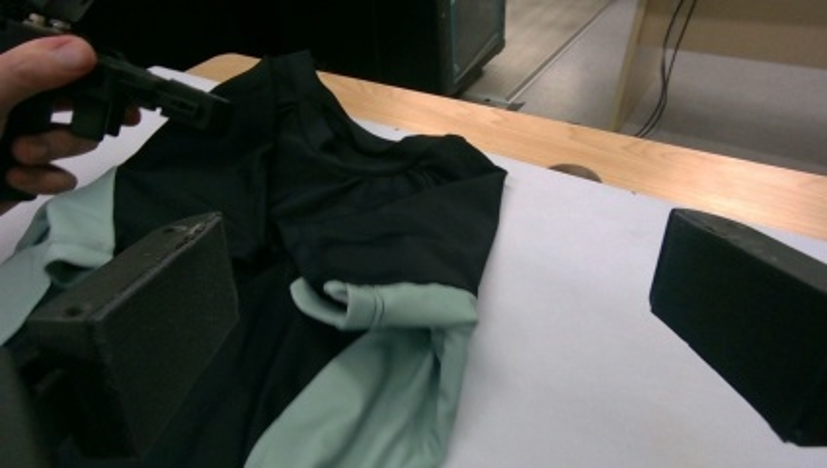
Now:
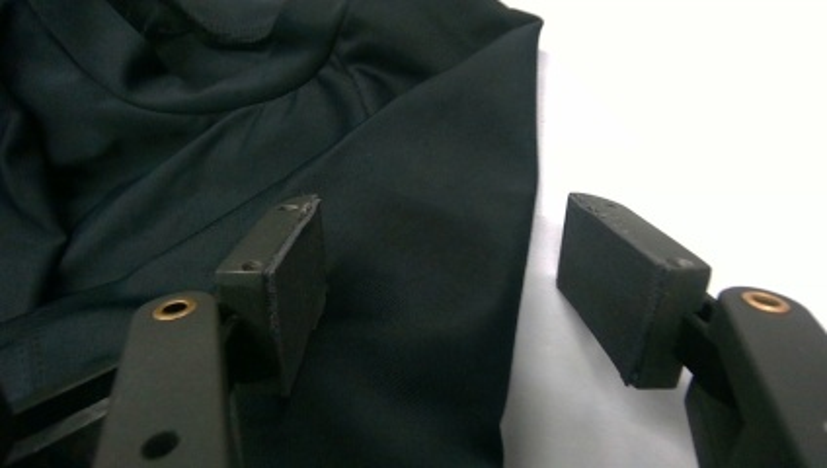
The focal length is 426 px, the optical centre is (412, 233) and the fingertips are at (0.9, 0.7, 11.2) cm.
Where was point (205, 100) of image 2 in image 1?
[350, 167]
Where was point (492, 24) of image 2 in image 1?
[487, 168]
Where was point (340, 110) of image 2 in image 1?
[415, 186]
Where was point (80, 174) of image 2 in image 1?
[281, 180]
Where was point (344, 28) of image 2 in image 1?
[426, 155]
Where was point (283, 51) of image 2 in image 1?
[392, 159]
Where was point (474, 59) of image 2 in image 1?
[479, 178]
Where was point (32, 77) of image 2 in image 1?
[284, 134]
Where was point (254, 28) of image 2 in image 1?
[379, 147]
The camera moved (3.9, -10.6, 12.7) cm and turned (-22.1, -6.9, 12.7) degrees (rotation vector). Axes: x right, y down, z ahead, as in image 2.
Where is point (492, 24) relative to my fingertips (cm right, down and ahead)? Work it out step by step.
Match in image 1: (487, 168)
Lens distortion: small
With the camera's turn undone = (487, 168) rotated by (22.1, 6.9, -12.7) degrees = (518, -50)
Disparity in y = -50 - 24 = -74 px
Pixels from centre = -50 - 233 = -283 px
Depth = (focal length * move down - pixels from centre * move ahead) / disparity = (426 * (-10.6) - (-283) * 12.7) / (-74) = (-4515.6 - (-3594.1)) / (-74) = -921.5 / (-74) = 12.5 cm
Right of the camera = (x - centre x) * depth / focal length = (492 - 412) * 12.5 / 426 = 2.3 cm
Down from the camera = (y - centre y) * depth / focal length = (24 - 233) * 12.5 / 426 = -6.1 cm
Offset = (right, down, depth) - fingertips = (2.3, -6.1, 12.5) - (0.9, 0.7, 11.2) = (1.4, -6.8, 1.3) cm
Is that point where the fingertips would close? no
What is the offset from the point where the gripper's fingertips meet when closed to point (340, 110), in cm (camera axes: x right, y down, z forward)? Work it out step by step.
Match in image 1: (415, 186)
Lens distortion: small
With the camera's turn undone = (415, 186) rotated by (22.1, 6.9, -12.7) degrees = (439, -3)
Disparity in y = -3 - 110 = -113 px
Pixels from centre = -3 - 233 = -236 px
Depth = (focal length * move down - pixels from centre * move ahead) / disparity = (426 * (-10.6) - (-236) * 12.7) / (-113) = (-4515.6 - (-2997.2)) / (-113) = -1518.4 / (-113) = 13.4 cm
Right of the camera = (x - centre x) * depth / focal length = (340 - 412) * 13.4 / 426 = -2.3 cm
Down from the camera = (y - centre y) * depth / focal length = (110 - 233) * 13.4 / 426 = -3.9 cm
Offset = (right, down, depth) - fingertips = (-2.3, -3.9, 13.4) - (0.9, 0.7, 11.2) = (-3.2, -4.6, 2.2) cm
Is that point where the fingertips would close? no
